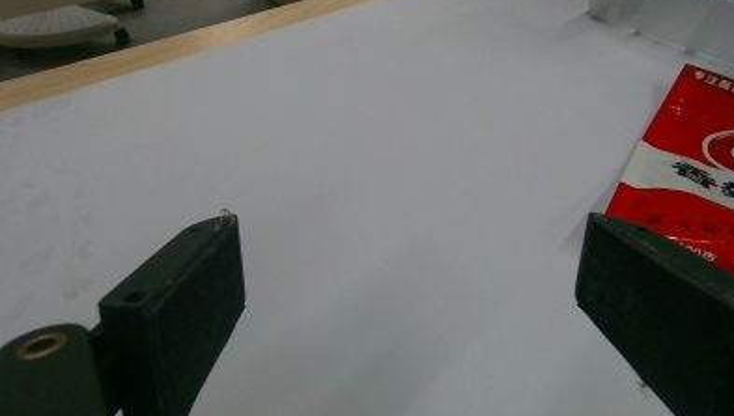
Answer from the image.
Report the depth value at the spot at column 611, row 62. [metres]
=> 0.361 metres
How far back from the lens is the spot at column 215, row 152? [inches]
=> 10.2 inches
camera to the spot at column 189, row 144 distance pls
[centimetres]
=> 26.3 centimetres
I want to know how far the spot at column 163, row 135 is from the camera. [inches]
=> 10.6 inches
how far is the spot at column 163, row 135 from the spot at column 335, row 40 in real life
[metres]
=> 0.180 metres
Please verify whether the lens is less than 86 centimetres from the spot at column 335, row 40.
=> yes
